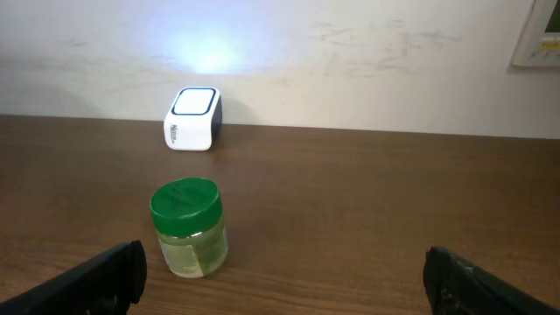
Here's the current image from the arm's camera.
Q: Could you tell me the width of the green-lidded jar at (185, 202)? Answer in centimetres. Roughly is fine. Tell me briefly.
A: The green-lidded jar at (185, 202) is roughly 6 centimeters across.
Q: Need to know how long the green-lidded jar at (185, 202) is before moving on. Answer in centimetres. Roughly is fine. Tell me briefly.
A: Measured along its longest side, the green-lidded jar at (185, 202) is about 10 centimeters.
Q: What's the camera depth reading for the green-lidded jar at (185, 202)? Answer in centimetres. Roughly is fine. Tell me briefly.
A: The green-lidded jar at (185, 202) lies at roughly 26 centimeters from the camera.
